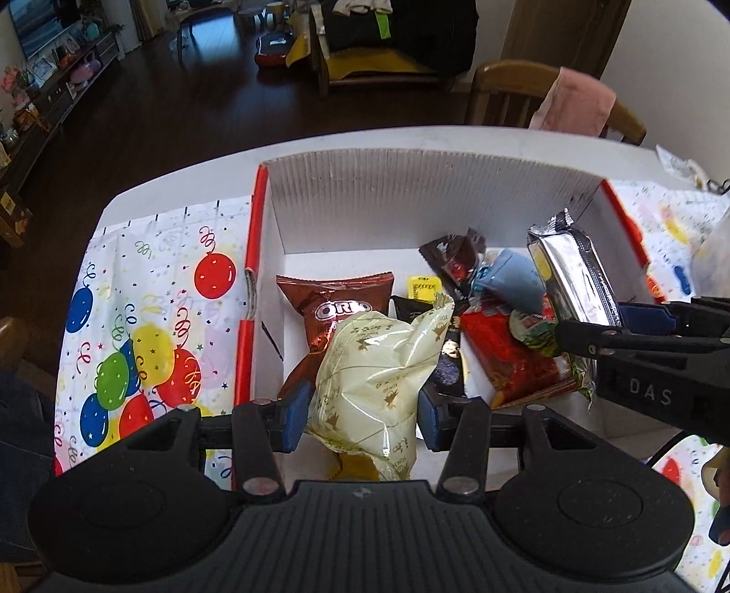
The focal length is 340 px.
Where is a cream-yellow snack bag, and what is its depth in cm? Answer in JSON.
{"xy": [379, 375], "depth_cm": 12.4}
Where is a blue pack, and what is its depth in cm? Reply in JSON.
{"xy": [511, 278], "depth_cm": 25.8}
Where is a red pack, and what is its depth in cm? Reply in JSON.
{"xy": [507, 356], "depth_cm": 23.3}
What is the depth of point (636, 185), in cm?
37.6
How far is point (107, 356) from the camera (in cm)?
25.1
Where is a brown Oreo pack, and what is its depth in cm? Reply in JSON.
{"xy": [338, 304], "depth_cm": 22.4}
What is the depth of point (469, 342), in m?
0.27
